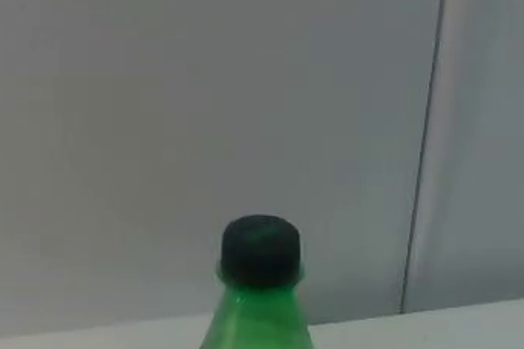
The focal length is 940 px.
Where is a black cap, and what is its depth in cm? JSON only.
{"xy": [259, 245], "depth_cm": 33.9}
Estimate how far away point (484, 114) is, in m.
0.643
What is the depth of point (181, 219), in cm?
63.9
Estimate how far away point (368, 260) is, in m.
0.699
